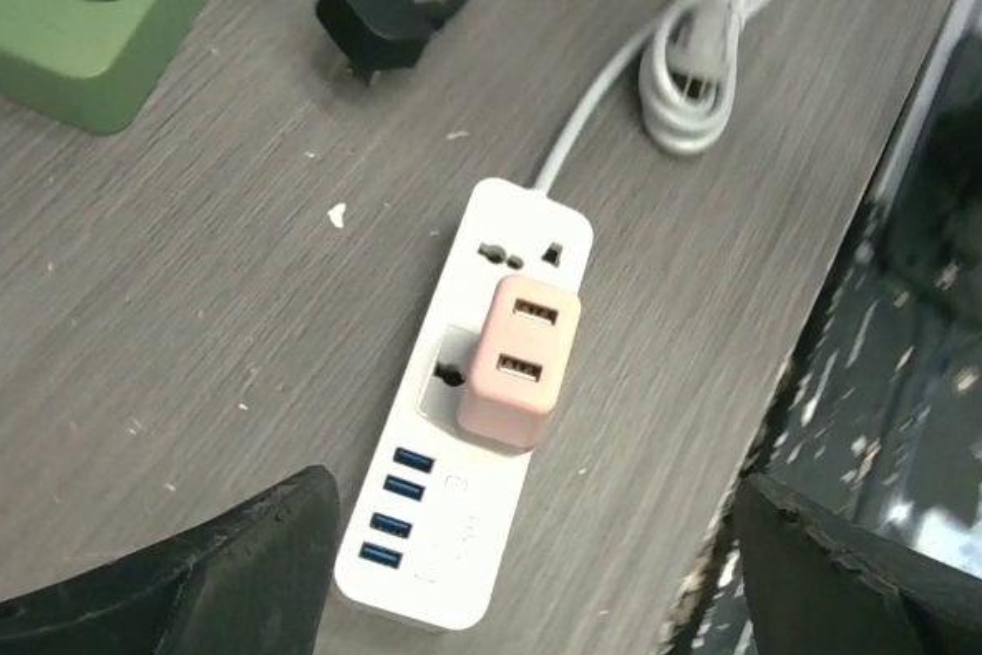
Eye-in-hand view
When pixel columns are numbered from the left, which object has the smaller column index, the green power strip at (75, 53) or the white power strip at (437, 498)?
the green power strip
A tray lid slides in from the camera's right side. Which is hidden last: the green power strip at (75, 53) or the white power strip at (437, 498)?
the green power strip
